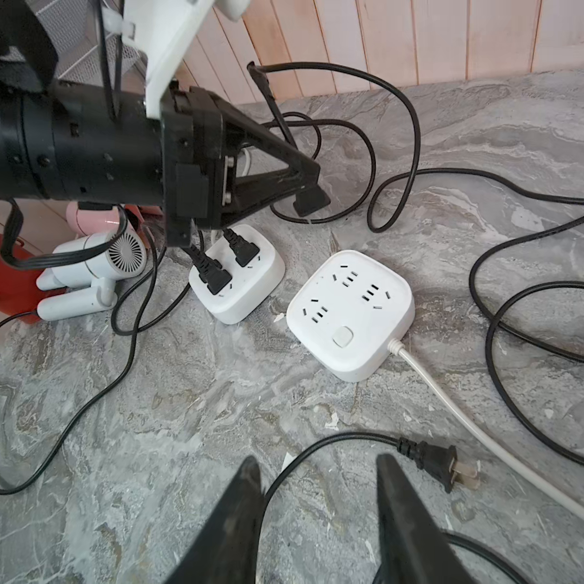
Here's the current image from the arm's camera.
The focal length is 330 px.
Where does the empty white power strip @ column 350, row 307 sit laterally compared with the fingertips?
(A) right 0.024 metres
(B) left 0.024 metres
(A)

Measured only along the gripper's pointing direction, how far away from the fingertips is the empty white power strip @ column 350, row 307?
(A) 0.189 metres
(B) 0.399 metres
(C) 0.841 metres
(D) 0.090 metres
(A)

